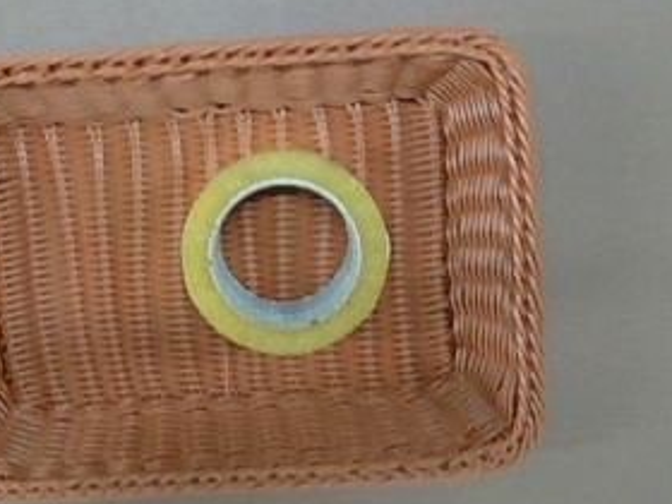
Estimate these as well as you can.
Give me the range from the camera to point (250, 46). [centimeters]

48.7

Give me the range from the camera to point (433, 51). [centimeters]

49.7

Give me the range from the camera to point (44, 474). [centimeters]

50.8

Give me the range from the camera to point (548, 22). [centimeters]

55.3

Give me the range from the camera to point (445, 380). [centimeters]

57.4

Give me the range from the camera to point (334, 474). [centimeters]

51.0

